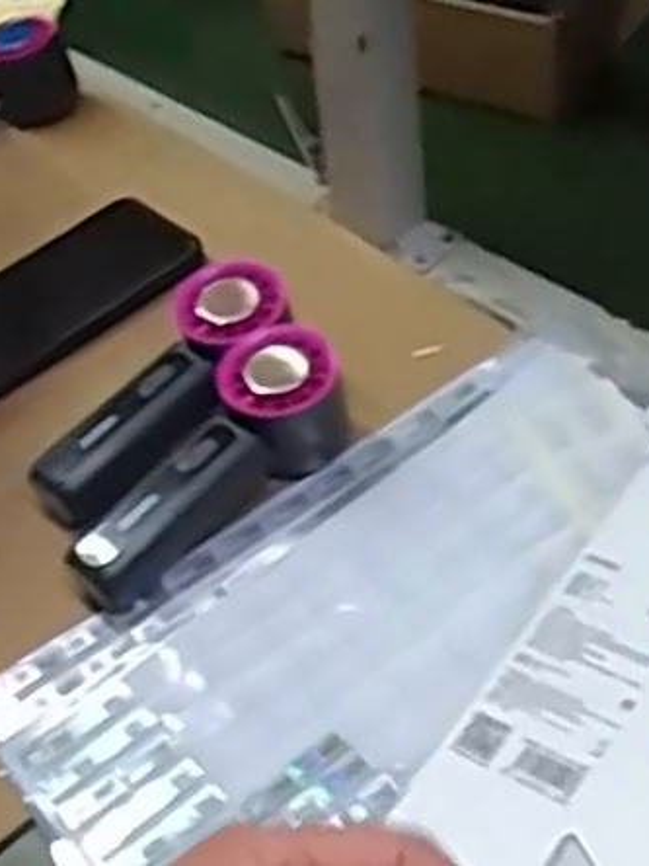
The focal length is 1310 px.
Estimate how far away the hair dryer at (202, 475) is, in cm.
61.1
